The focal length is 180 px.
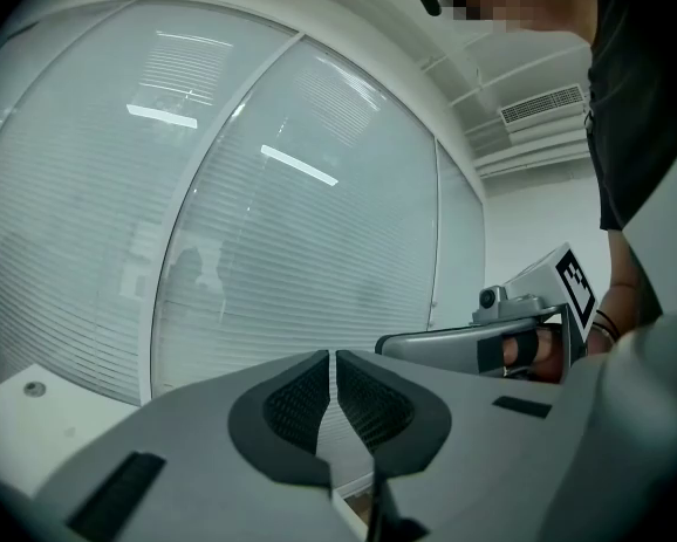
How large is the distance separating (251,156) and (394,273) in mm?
642

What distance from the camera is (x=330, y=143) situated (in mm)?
546

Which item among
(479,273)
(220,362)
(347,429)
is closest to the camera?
(220,362)

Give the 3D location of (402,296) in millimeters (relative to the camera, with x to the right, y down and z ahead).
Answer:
(270, 110, 725)

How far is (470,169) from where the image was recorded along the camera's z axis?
1368 millimetres

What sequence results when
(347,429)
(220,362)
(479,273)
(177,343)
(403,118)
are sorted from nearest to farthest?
(177,343) → (220,362) → (347,429) → (403,118) → (479,273)

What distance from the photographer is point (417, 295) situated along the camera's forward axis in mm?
788

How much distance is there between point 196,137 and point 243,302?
460 millimetres

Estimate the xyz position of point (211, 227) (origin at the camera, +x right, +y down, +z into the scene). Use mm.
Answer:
(-308, -105, 365)

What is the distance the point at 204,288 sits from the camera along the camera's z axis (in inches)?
14.12

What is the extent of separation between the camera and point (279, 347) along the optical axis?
0.46m

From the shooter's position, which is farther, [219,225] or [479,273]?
[479,273]

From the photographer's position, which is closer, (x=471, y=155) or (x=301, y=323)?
(x=301, y=323)

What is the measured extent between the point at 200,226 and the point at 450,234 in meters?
1.22

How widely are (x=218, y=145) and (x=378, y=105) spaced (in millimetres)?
817

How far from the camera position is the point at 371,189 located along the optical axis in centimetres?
64.1

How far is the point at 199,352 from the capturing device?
345mm

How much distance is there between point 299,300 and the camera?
0.49 m

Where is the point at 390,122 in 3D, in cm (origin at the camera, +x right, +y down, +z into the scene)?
(27.8, -77.0, 73.5)

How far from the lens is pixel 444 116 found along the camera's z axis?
3.863 ft

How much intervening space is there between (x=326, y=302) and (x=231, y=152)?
0.51 metres

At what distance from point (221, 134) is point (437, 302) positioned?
1.15 meters
